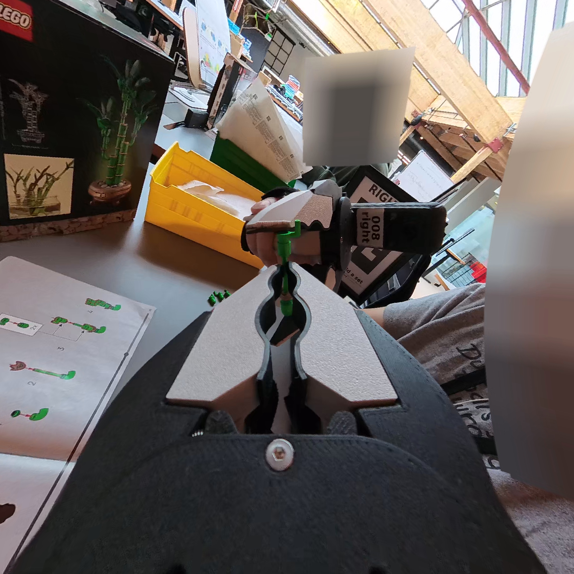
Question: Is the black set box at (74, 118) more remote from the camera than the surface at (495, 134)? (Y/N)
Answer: N

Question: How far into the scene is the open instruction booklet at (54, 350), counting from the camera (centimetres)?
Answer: 26.3

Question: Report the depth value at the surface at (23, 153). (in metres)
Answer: 0.260

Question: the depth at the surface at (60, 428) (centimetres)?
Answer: 22.3

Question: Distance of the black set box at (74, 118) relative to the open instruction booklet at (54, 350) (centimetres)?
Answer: 26.1

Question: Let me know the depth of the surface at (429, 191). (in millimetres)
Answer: 3441

